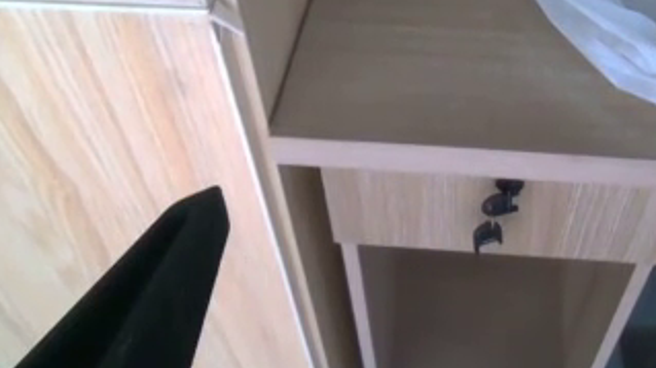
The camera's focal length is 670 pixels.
[INFO] camera-to-pixel <508, 3> distance (centimetres): 58
[INFO] pixel <192, 114> camera range (centimetres): 49
[INFO] lens-to-pixel <21, 212> distance (centimetres): 65
[INFO] farther of pixel <603, 317> and pixel <33, 118>: pixel <603, 317>
[INFO] Euclidean distance pixel <192, 114> to pixel <33, 118> (centimetres): 13
[INFO] pixel <506, 313> depth from viewpoint (centimetres): 107
